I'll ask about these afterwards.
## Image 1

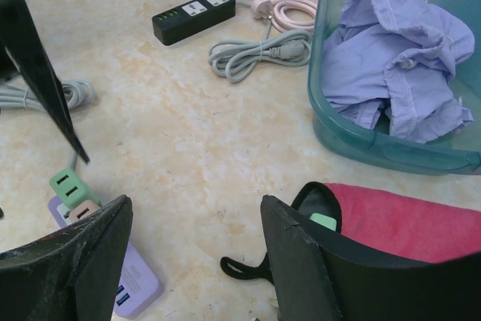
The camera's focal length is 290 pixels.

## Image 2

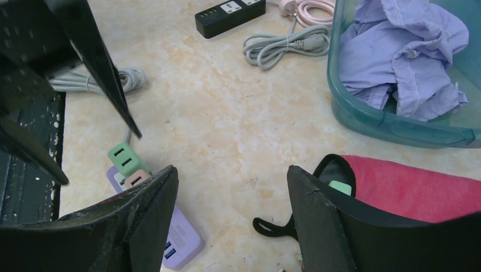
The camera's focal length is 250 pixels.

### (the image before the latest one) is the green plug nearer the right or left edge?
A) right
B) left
B

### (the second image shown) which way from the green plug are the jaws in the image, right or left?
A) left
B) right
B

